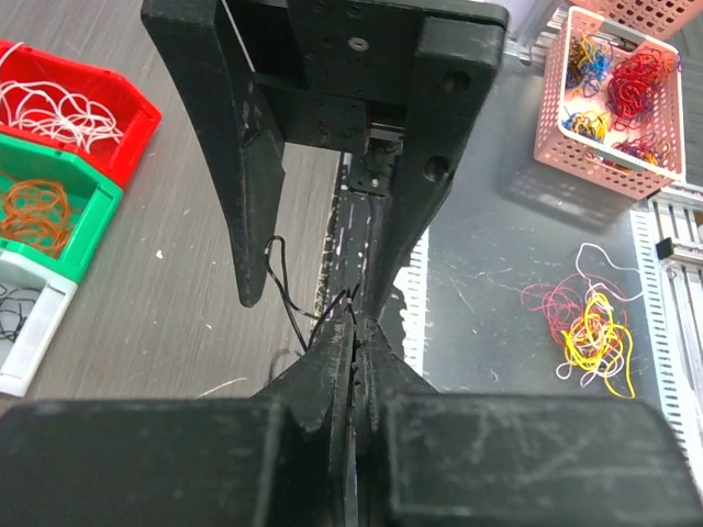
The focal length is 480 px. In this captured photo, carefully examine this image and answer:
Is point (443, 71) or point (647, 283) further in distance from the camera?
point (647, 283)

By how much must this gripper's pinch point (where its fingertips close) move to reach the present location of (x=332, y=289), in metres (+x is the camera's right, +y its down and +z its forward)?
(-0.024, 0.013, 0.445)

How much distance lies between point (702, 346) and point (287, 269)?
606 millimetres

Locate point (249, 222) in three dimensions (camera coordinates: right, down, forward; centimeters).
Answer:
(-3.8, -1.5, 17.7)

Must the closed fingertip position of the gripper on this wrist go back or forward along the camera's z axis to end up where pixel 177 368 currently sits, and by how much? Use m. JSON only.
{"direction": "forward", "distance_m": 0.368}

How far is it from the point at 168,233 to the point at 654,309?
2.232 feet

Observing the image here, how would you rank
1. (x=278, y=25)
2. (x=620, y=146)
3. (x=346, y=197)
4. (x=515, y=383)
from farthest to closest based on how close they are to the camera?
(x=620, y=146) > (x=346, y=197) > (x=515, y=383) > (x=278, y=25)

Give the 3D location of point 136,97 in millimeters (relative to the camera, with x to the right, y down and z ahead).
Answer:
(-260, -202, 578)

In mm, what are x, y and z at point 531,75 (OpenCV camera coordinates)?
(318, -334, 833)

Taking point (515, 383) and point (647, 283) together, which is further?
point (647, 283)

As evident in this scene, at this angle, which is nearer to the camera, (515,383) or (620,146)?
(515,383)

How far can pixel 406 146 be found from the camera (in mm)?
147

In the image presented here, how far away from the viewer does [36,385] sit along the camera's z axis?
48.2cm

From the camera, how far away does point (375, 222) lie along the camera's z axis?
0.645 m

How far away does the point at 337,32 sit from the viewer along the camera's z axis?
13.7 cm

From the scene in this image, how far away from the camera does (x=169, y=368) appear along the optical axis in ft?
1.691

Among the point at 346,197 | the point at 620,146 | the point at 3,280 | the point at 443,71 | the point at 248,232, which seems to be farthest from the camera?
the point at 620,146

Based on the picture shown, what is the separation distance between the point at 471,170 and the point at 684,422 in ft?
1.475

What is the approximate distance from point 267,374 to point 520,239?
40.1 centimetres

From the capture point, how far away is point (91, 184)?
0.535 meters

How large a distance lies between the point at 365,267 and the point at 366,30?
0.485 m

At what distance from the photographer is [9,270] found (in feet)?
1.551

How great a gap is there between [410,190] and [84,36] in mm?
707

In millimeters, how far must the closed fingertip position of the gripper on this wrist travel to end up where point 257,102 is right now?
82

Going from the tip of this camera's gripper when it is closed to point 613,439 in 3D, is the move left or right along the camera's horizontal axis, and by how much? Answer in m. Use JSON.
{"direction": "right", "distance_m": 0.018}

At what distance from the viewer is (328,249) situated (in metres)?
0.615

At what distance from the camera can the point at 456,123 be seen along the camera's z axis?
0.136 m
